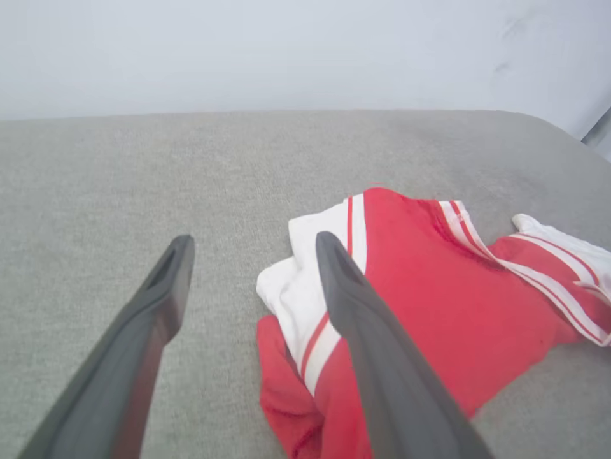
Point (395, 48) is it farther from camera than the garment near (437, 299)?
yes
